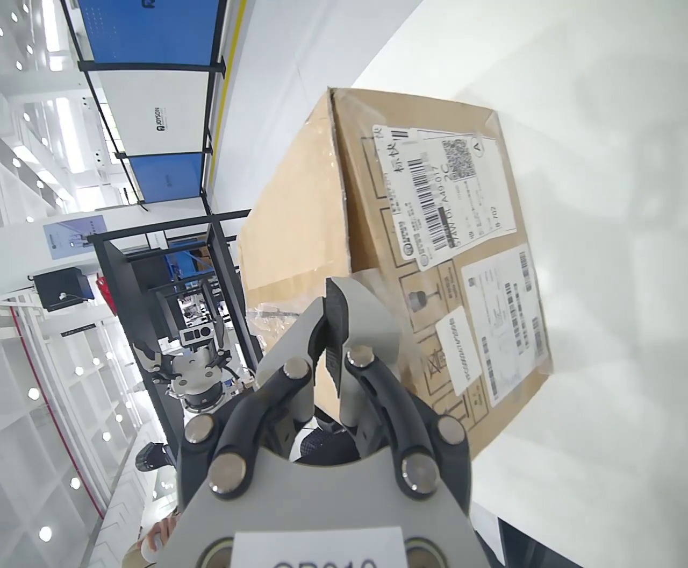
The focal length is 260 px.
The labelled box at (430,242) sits 160mm from the camera.
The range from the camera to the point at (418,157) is 158mm.
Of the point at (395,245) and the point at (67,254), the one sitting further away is the point at (67,254).
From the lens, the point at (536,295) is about 221mm away.
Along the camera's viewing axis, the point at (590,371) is 204mm out.
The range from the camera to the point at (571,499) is 243mm.
